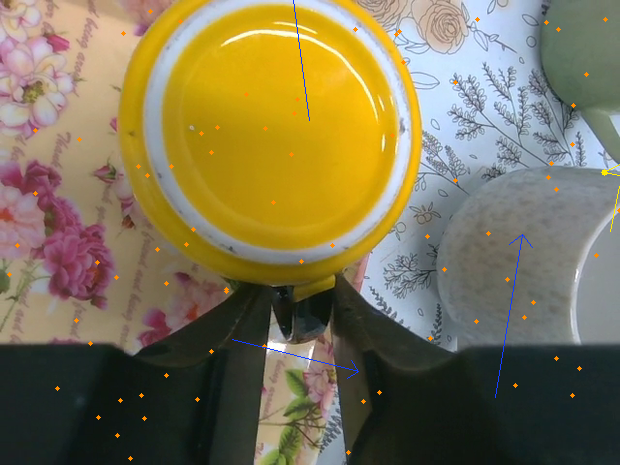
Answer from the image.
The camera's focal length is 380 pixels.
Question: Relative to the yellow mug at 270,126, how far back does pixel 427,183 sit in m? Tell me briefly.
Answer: 0.105 meters more distance.

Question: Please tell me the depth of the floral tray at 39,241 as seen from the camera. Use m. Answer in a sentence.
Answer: I'd estimate 0.161 meters.

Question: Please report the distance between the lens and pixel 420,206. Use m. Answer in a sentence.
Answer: It's about 0.205 meters away.

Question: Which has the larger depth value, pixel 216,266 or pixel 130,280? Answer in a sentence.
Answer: Pixel 130,280 is further away.

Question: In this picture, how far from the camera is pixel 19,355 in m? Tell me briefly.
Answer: 0.034 meters, roughly.

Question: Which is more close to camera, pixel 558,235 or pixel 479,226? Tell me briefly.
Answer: Pixel 558,235, it seems.

